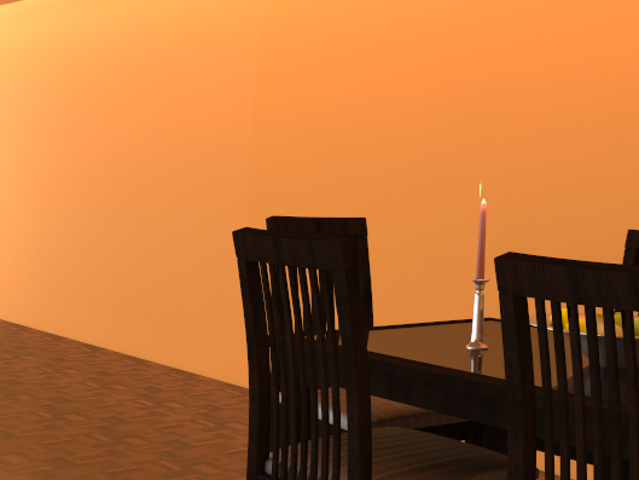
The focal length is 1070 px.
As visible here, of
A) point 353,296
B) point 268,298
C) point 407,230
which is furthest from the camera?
point 407,230

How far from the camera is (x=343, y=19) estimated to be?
13.5ft

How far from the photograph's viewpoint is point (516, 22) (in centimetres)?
346

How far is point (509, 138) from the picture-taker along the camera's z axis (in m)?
3.49

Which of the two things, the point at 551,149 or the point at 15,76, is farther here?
the point at 15,76

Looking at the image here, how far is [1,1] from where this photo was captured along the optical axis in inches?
210

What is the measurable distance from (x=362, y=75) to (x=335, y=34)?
0.24 metres

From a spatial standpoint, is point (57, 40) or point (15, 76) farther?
point (15, 76)

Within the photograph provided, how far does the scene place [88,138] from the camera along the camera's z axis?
5.63m

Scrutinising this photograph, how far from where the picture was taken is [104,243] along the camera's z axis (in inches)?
217

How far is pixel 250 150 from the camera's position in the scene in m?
4.56

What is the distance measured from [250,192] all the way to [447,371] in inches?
112

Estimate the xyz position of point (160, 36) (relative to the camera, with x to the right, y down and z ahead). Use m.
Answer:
(-0.76, -0.96, 5.10)

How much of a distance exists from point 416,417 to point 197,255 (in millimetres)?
2737

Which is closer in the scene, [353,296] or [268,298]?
[353,296]

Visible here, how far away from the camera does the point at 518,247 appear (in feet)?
11.4

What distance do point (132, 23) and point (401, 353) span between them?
3.73 meters

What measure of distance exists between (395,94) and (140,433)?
1499 millimetres

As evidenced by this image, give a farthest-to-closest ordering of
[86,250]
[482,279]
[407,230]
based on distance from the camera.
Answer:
[86,250], [407,230], [482,279]

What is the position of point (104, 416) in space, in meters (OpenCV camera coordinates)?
(-0.78, 0.64, 3.95)

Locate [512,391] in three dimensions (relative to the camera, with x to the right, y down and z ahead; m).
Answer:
(0.25, 0.20, 1.40)

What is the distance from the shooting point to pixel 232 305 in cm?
466

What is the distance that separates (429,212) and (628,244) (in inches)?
49.3
